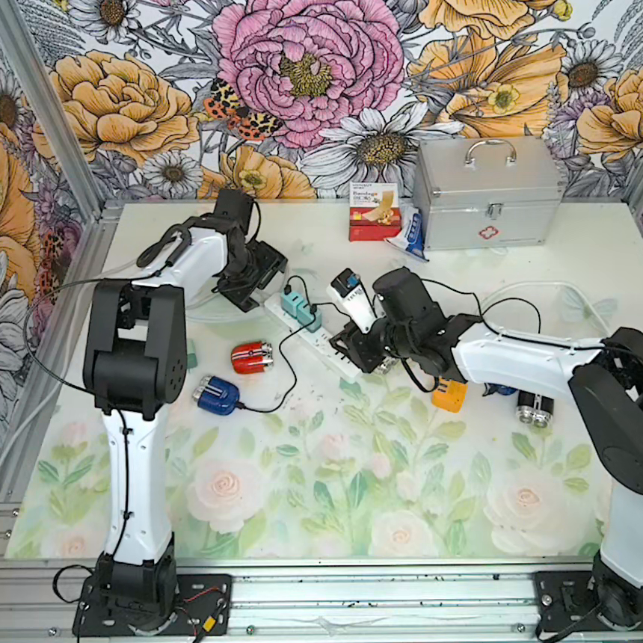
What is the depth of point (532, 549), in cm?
80.4
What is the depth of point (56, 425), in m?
0.926
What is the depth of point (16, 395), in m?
0.993
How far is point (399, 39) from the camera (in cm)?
98.7
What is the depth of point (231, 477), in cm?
86.6
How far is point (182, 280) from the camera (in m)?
0.654
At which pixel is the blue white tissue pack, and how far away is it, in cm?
(410, 239), 112.6 cm
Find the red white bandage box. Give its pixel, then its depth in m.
(374, 211), 1.169 m
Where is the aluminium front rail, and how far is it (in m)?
(57, 605), 0.752 m
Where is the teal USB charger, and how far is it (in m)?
(294, 305), 0.988 m
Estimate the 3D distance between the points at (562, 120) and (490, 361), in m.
0.678
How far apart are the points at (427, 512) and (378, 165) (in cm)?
68.0
